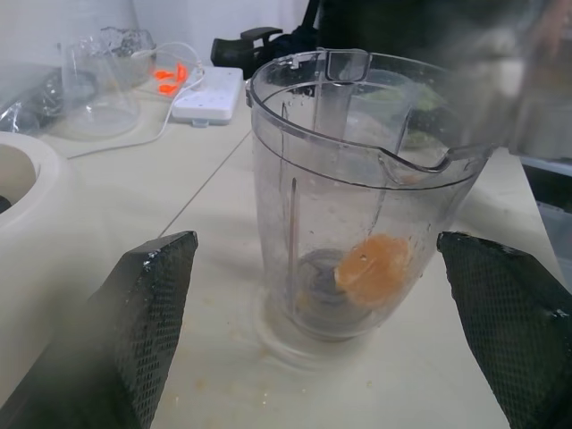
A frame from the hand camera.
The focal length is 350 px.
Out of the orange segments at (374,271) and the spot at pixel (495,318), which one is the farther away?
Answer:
orange segments at (374,271)
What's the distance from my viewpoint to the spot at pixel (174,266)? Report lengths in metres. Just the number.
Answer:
0.081
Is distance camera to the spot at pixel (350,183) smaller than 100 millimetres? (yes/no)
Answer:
no
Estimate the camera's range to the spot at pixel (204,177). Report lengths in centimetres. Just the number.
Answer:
41.0
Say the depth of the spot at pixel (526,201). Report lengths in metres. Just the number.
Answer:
0.425
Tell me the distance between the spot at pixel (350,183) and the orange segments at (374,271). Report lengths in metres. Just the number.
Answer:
0.072
